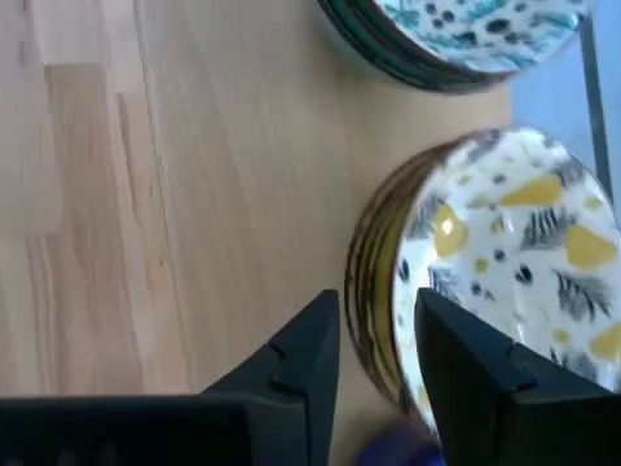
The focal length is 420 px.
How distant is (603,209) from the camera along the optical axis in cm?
16.1

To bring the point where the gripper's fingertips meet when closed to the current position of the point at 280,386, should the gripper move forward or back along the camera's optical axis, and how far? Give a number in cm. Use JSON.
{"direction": "back", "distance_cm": 4.9}

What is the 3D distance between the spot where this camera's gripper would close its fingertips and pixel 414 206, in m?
0.043

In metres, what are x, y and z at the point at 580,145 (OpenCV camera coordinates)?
(0.977, -0.317, 1.438)

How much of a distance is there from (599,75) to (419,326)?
1817mm

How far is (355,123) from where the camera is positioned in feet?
0.688

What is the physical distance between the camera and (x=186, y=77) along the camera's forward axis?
0.624 feet

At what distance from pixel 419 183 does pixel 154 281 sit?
24.4 centimetres

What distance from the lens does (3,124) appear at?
298mm

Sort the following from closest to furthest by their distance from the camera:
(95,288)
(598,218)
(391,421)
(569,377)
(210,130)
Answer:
(569,377) → (598,218) → (210,130) → (391,421) → (95,288)

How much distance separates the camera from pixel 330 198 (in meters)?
0.207

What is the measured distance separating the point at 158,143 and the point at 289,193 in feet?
0.201

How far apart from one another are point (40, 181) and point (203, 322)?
0.194 metres

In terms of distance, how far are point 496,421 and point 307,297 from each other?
14.7 cm

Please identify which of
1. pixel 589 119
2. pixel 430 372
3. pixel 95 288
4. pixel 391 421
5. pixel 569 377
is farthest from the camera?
pixel 589 119

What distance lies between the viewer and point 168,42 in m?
0.188

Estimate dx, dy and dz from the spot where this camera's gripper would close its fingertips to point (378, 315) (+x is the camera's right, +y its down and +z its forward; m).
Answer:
(0.004, 0.009, 0.031)

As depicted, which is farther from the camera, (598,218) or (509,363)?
(598,218)

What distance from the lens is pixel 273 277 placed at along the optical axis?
0.654ft

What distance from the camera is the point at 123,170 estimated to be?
317 mm

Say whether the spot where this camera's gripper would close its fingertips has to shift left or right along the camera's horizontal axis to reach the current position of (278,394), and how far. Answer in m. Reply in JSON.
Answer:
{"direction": "left", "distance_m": 0.023}

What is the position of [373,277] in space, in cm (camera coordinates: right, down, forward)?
(2.1, 1.5, 14.1)

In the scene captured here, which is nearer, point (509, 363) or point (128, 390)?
point (509, 363)

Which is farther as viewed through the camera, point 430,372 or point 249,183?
point 249,183

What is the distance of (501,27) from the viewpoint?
17.5cm

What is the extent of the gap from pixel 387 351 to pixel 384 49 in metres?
0.105

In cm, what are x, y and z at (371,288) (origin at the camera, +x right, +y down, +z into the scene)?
(2.1, 1.9, 14.2)
